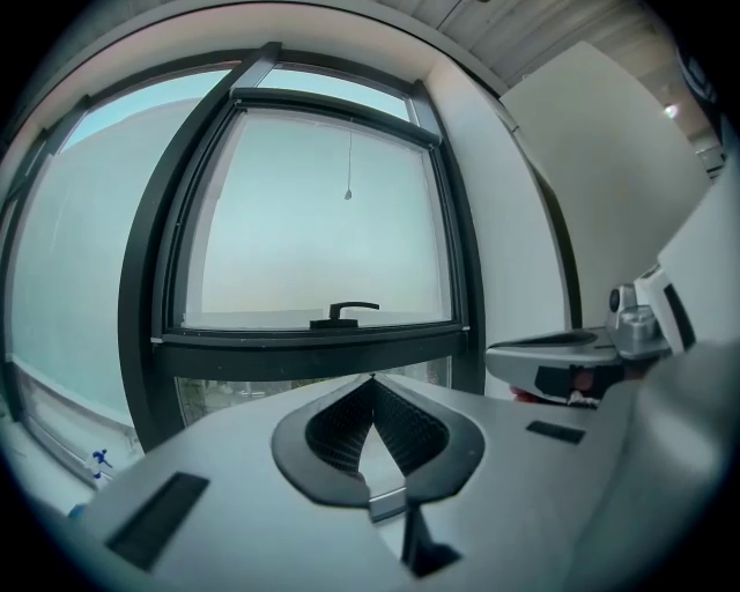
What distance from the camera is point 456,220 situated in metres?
0.558

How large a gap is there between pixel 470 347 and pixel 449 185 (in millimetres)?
599

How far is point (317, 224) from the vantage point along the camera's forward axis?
0.459 meters

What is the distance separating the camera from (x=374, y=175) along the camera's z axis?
21.92 inches

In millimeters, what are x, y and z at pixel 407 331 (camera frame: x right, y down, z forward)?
(96, 100, 448)

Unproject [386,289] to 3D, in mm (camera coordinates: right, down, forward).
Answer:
(47, -11, 516)

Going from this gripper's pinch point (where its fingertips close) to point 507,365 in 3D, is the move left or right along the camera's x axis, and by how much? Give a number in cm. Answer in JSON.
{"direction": "right", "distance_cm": 10.1}

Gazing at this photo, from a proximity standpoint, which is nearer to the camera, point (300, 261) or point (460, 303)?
point (300, 261)

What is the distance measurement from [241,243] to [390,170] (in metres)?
0.572

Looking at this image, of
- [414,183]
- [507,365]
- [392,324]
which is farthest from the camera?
[414,183]

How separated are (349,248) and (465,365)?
542mm

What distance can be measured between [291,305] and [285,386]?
208 mm

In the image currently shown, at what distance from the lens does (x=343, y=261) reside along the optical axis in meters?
0.476

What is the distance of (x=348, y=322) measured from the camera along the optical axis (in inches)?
16.68

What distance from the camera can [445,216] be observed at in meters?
0.571

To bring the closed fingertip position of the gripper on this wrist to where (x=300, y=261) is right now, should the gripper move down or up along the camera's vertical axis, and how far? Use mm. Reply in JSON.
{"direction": "up", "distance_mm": 135}

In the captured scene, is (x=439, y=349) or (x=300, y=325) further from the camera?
(x=439, y=349)

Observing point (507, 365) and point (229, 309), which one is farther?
point (229, 309)

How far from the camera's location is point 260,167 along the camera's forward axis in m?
0.408

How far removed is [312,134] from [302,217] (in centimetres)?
36.9

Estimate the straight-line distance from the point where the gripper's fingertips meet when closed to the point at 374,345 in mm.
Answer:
309

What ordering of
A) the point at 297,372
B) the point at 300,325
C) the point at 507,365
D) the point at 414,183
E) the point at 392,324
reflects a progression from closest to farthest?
1. the point at 507,365
2. the point at 297,372
3. the point at 300,325
4. the point at 392,324
5. the point at 414,183

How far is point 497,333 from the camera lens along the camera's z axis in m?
0.468

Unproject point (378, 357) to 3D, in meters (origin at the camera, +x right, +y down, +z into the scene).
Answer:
(0.019, 0.158, 0.412)

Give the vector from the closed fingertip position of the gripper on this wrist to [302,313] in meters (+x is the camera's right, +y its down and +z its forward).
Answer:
(-0.178, -0.002, 0.306)

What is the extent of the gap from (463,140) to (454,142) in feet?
0.175

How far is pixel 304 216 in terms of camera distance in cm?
44.8
